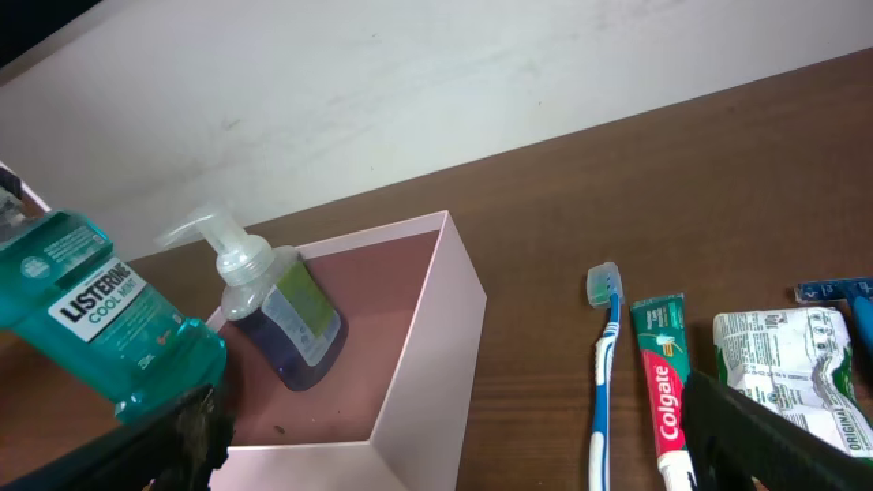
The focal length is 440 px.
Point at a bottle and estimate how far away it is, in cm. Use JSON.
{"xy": [277, 307], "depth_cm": 34.4}
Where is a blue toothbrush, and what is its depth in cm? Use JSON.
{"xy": [604, 291], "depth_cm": 32.0}
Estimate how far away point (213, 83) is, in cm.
65.2
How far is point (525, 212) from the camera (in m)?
0.48
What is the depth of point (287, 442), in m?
0.34
